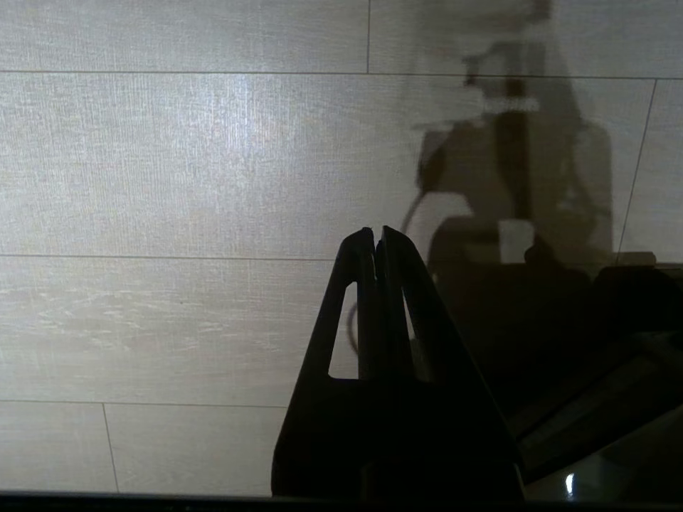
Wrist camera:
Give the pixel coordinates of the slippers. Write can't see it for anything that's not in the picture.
can't see it
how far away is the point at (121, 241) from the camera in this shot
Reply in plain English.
The depth is 51.5 cm.
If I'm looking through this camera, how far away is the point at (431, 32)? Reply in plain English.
It's 45.0 cm away.
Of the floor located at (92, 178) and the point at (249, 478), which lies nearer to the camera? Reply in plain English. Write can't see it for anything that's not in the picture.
the floor located at (92, 178)
